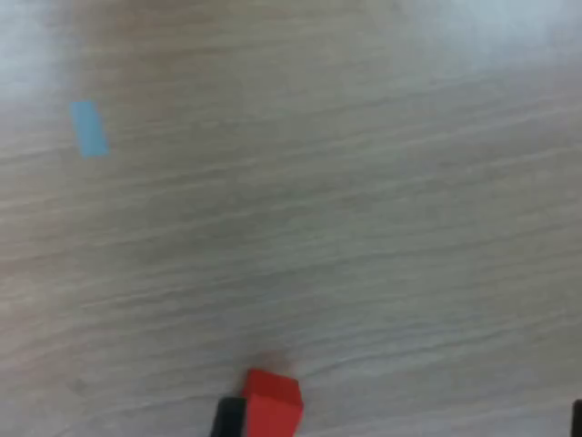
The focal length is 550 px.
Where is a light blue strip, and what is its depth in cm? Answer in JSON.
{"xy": [92, 138], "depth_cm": 24.2}
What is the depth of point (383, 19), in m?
0.25
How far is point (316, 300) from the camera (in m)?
0.27
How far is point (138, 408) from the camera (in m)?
0.27
